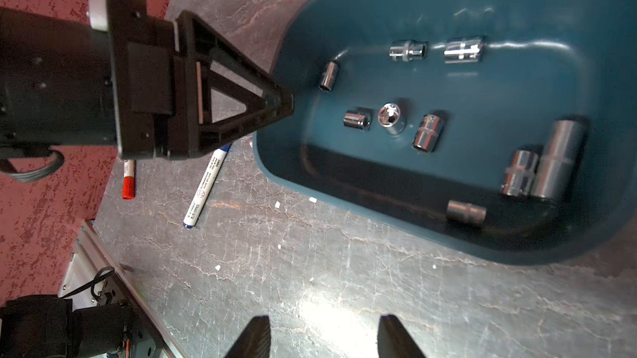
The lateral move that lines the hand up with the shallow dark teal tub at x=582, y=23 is 16.3 centimeters to the right.
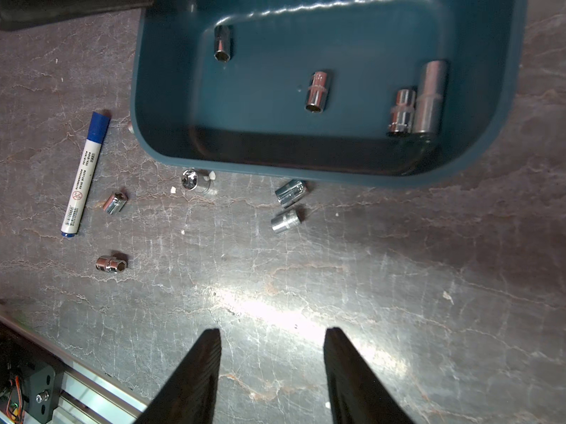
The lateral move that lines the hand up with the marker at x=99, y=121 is 20.0 centimeters to the left.
